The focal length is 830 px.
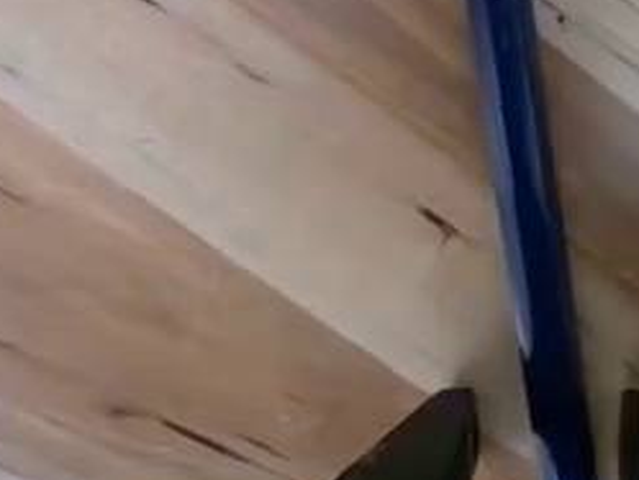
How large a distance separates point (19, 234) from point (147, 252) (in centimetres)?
1.6

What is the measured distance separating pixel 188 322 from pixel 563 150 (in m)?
0.05

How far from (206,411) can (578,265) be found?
52mm

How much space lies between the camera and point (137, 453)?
11.6 centimetres

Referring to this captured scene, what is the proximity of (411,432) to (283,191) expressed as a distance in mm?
35

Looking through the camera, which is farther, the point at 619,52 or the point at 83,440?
the point at 83,440

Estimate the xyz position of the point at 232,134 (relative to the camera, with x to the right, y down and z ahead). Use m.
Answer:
(-0.010, -0.013, 0.106)

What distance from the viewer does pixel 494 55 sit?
0.316 feet

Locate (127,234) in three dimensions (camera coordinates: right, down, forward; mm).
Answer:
(-23, 0, 111)

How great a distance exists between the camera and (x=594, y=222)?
0.329ft

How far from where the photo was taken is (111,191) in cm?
11.0

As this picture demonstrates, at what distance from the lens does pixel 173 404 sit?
0.374 ft

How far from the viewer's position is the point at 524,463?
10.7 cm

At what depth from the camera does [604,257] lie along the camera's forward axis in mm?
101

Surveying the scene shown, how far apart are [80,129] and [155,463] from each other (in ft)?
0.15

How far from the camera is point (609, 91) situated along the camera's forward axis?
0.318ft

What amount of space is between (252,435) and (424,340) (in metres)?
0.03

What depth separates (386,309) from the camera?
4.20 inches

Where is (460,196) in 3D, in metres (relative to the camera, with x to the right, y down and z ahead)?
(0.018, -0.005, 0.102)
